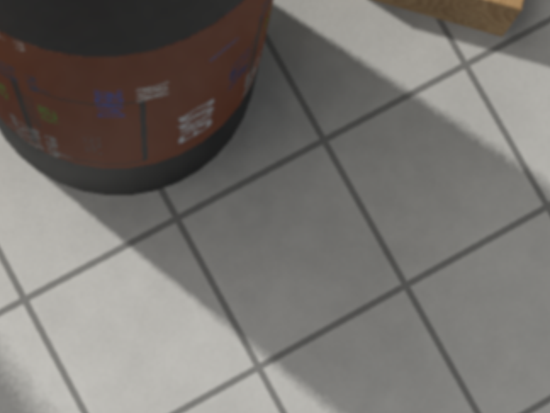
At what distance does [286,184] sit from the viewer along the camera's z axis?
18.79 inches

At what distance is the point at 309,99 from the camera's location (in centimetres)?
48.2

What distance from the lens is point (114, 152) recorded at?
415 millimetres

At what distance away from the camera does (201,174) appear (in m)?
0.476

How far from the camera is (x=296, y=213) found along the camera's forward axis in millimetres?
476
